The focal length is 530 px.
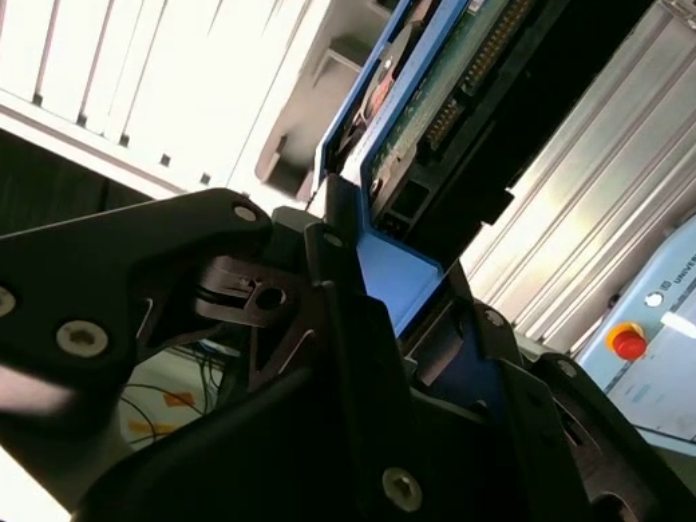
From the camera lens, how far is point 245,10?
1.398 ft

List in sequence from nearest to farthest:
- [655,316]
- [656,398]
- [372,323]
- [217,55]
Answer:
1. [372,323]
2. [217,55]
3. [655,316]
4. [656,398]

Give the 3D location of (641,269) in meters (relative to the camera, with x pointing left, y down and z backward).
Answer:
(-0.280, 0.008, -0.504)

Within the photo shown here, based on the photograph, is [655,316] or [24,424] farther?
[655,316]

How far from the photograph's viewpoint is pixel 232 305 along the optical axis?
0.111 m

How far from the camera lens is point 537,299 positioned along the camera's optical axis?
1.842 feet

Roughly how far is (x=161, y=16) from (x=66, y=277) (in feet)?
1.387

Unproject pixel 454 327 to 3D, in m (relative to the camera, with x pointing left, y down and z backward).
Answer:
(-0.025, 0.016, -0.127)

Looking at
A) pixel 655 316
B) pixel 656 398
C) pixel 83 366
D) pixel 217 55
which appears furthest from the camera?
pixel 656 398

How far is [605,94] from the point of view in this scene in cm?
45.4

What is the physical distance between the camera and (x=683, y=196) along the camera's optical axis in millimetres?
499

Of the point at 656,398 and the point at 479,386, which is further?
the point at 656,398

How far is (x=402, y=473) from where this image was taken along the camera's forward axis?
6.9cm

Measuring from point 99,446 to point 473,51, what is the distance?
102 mm

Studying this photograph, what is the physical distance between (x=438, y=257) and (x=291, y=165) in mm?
371

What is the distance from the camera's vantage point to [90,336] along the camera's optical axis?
0.069m

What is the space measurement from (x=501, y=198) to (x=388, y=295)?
0.036m

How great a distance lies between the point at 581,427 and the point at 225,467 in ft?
0.252

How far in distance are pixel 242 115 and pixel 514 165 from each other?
0.389 m

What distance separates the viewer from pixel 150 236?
91mm

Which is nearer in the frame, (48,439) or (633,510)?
(48,439)

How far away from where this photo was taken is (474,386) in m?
0.106

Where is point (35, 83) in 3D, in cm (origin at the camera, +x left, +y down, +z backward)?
(27.3, -15.5, -45.9)
